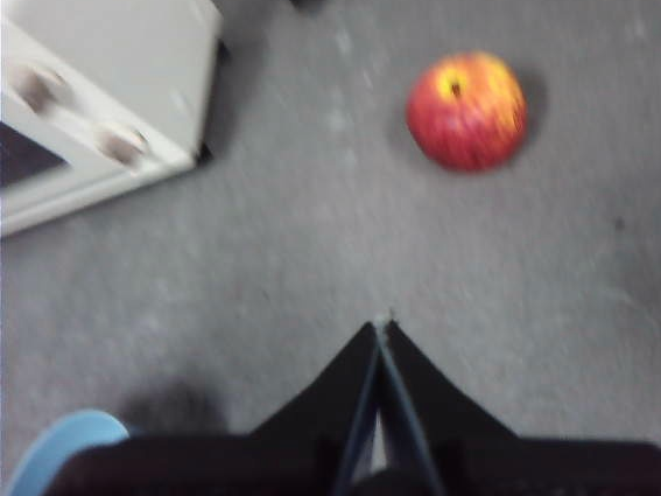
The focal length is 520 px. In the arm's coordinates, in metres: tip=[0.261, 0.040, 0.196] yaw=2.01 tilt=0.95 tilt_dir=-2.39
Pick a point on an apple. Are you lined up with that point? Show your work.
Apple: pixel (468, 103)
Spot straight below the gripper: (516, 441)
Gap right in the picture ≈ 0.004 m
Gap up in the picture ≈ 0.188 m
Picture right, in the arm's axes = (cos(yaw), sin(yaw)) = (cos(2.01), sin(2.01)) = (-0.425, 0.905)
Picture up, in the arm's axes = (-sin(yaw), cos(yaw)) = (-0.905, -0.425)
Move = gap right × picture right + gap up × picture up = 0.004 × (-0.425, 0.905) + 0.188 × (-0.905, -0.425) = (-0.172, -0.076) m
Goal = tip + move = (0.261, 0.040) + (-0.172, -0.076) = (0.089, -0.036) m
Length of the move = √((-0.172)² + (-0.076)²) = 0.188 m
Lined up (within 0.02 m)? 0.188 ≥ 0.02, so no
